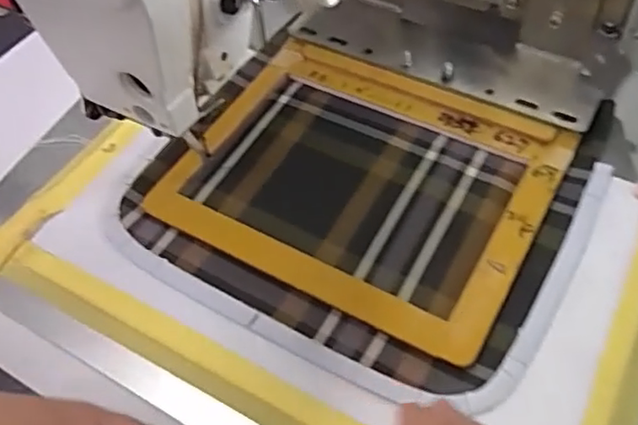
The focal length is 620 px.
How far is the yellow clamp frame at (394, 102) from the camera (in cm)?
37.8
